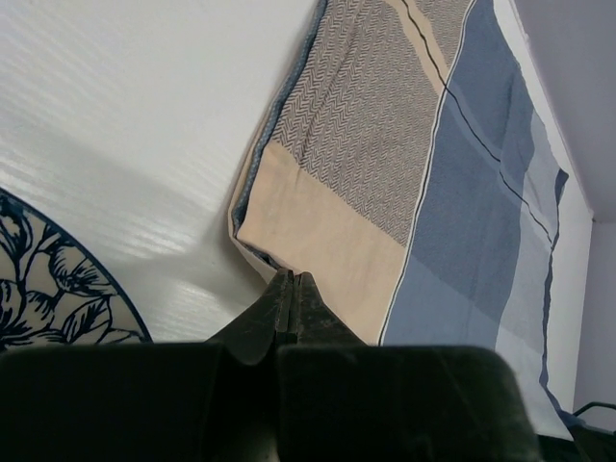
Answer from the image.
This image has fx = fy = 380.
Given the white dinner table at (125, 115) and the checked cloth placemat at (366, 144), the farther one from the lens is the checked cloth placemat.
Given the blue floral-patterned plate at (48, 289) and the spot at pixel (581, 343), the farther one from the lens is the spot at pixel (581, 343).
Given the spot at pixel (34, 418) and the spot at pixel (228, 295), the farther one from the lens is the spot at pixel (228, 295).
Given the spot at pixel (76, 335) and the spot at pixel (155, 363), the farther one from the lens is the spot at pixel (76, 335).
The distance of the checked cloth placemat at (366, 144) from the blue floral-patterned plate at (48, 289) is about 0.195 m.
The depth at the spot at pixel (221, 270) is 0.176 m.
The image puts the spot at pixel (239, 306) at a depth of 0.182 m.
